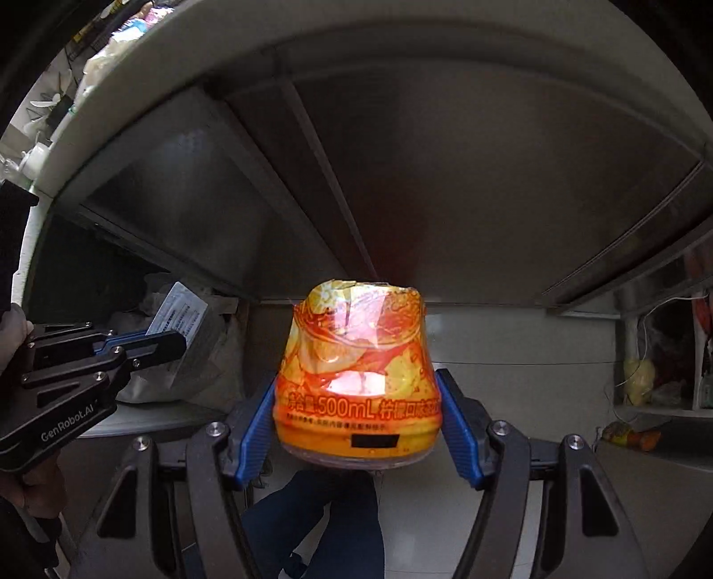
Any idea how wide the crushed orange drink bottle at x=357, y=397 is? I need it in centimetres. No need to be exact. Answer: ~6 cm
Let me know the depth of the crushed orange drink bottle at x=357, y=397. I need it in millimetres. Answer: ~81 mm
